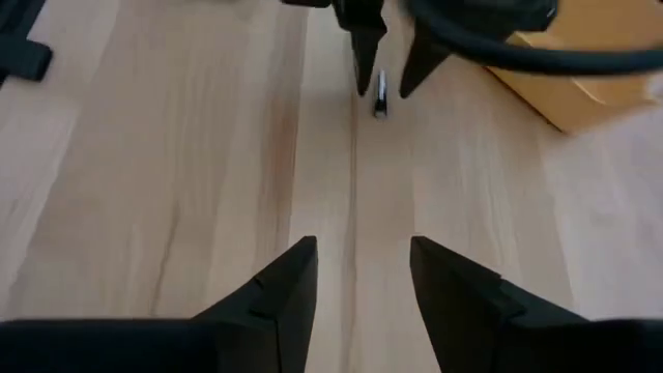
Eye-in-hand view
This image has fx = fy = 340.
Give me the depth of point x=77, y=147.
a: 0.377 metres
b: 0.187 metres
b
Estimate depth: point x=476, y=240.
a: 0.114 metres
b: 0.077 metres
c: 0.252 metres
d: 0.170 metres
c
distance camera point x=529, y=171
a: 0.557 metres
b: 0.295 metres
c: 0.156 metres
b
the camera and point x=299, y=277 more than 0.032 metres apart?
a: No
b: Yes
b
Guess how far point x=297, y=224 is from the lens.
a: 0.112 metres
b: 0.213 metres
b
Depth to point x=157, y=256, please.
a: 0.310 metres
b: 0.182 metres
b
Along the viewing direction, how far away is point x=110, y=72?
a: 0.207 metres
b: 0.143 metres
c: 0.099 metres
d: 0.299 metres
a
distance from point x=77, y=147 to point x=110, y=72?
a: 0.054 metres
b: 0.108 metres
a
